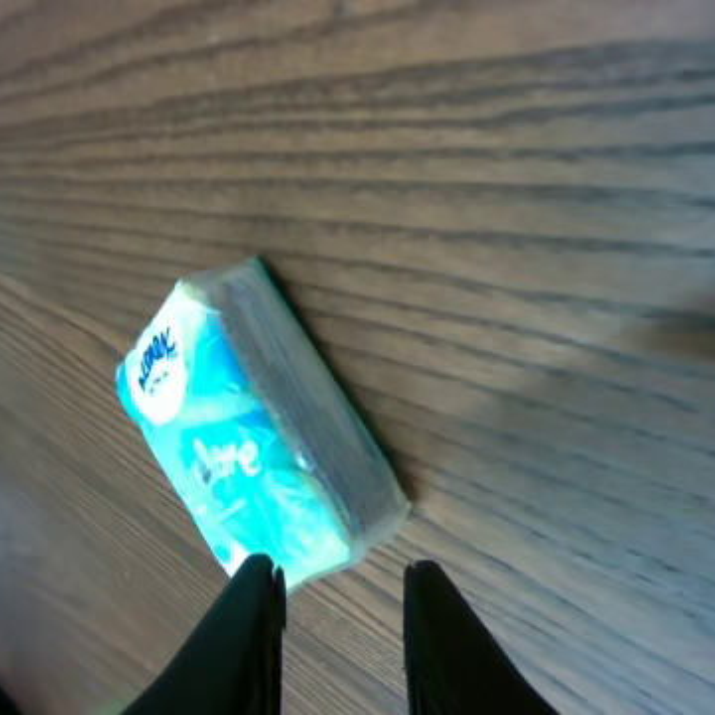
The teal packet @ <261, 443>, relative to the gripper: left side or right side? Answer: Hmm, left.
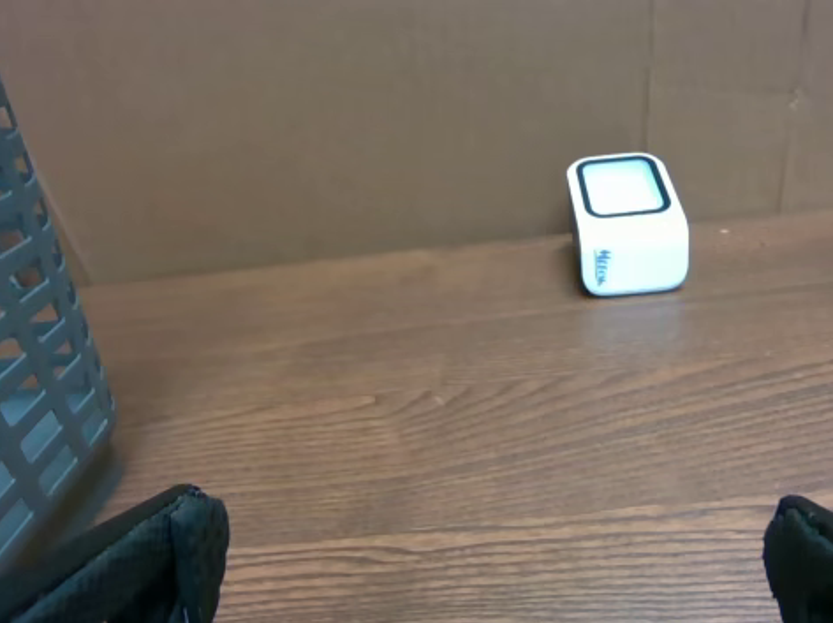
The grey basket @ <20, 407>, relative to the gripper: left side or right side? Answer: Hmm, left.
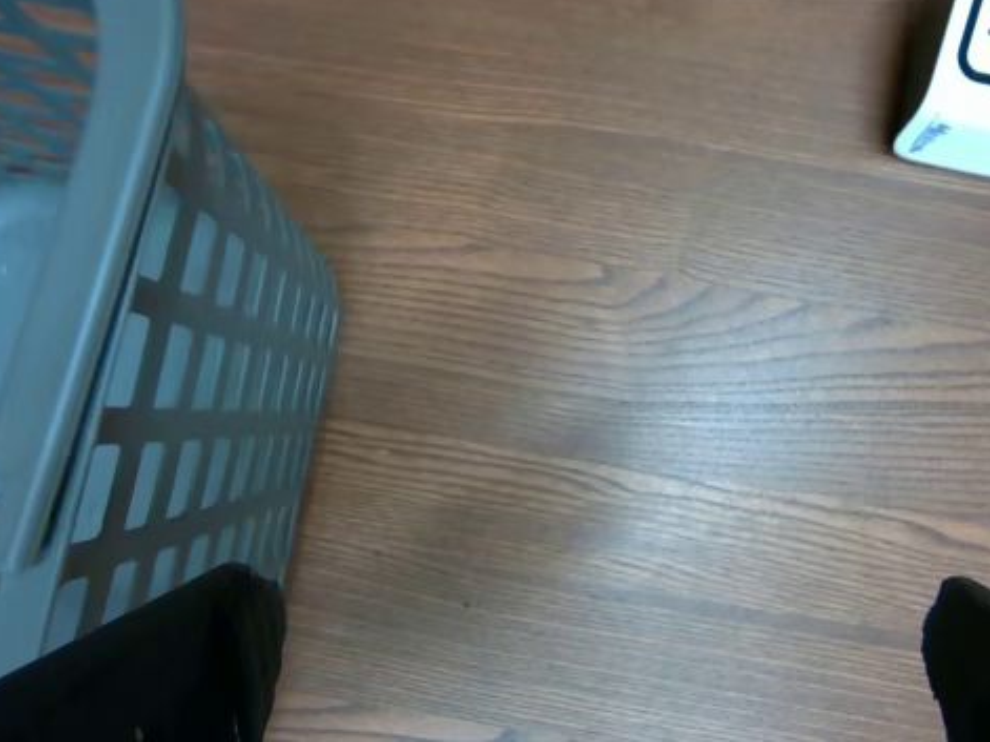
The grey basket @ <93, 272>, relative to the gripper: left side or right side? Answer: Hmm, left.
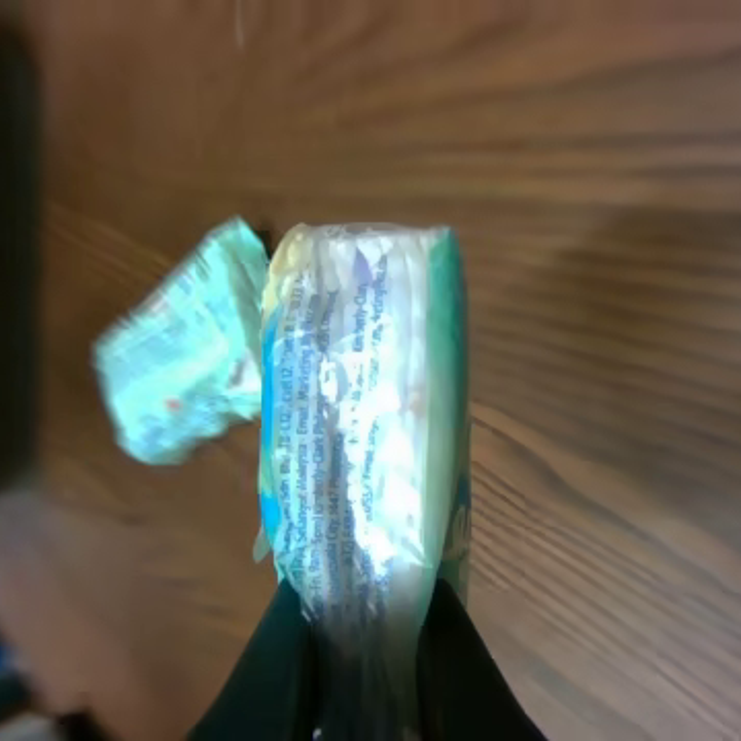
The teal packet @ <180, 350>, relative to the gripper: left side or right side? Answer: Hmm, left.
